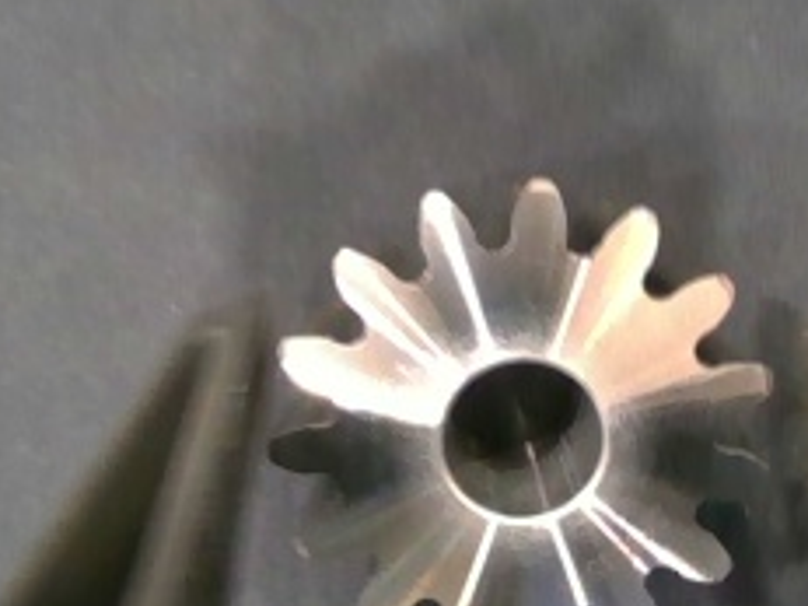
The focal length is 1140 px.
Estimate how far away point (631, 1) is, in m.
0.136
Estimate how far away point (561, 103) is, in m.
0.138
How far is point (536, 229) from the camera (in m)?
0.107
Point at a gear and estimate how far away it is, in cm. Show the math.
Position in the image: (554, 509)
Edge pixels: (357, 447), (757, 401)
Span in pixels = √((757 - 357)² + (447 - 401)²) = 403 px
Physical span ≈ 3.9 cm
Distance = focal length · physical span / span in pixels = 1140 · 3.9 / 403 = 11.0 cm
